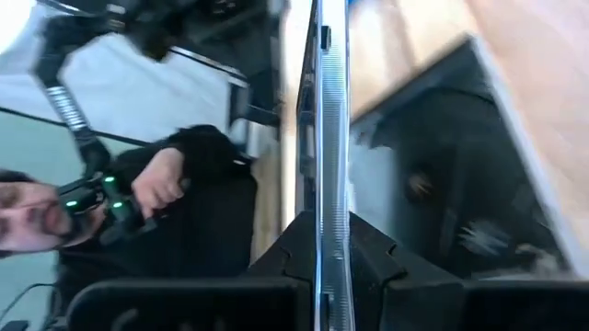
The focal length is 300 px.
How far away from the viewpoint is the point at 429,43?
215 millimetres

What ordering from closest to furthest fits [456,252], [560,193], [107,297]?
1. [107,297]
2. [560,193]
3. [456,252]

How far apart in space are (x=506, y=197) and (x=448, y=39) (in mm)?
116

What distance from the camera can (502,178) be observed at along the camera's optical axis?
0.486ft

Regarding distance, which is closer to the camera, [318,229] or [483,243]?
[318,229]

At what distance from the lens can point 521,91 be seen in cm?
15.4

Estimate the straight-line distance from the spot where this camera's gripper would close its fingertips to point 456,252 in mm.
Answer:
97

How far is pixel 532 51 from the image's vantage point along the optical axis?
156mm

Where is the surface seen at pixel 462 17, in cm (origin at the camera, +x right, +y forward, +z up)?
(11.1, 19.6, 9.9)

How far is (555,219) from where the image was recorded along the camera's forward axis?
0.428 feet

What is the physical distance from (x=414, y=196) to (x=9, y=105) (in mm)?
2186

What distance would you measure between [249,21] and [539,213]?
0.223 m

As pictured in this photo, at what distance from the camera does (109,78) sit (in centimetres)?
209.3

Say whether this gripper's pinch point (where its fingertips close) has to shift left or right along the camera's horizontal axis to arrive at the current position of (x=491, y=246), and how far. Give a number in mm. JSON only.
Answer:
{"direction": "right", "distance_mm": 87}

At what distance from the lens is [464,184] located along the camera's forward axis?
0.536 feet

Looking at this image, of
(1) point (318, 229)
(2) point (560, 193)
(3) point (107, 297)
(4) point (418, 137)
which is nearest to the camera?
(3) point (107, 297)

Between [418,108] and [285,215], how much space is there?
0.603 feet

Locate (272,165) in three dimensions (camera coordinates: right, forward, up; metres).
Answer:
(-0.029, 0.383, 0.000)

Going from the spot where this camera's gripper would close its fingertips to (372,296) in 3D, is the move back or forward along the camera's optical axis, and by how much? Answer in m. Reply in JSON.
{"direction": "back", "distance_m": 0.044}

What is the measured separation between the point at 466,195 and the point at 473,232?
0.065 ft

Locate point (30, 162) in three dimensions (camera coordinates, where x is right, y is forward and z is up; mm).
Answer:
(-1414, 1571, 20)

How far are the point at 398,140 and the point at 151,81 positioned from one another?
8.072 feet

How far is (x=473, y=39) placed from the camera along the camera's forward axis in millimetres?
185

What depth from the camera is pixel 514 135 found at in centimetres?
15.0

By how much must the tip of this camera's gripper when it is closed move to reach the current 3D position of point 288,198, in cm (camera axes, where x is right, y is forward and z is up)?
(-1.9, 22.3, -1.7)

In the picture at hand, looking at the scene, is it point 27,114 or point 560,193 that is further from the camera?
point 27,114

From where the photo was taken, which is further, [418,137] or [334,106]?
[418,137]
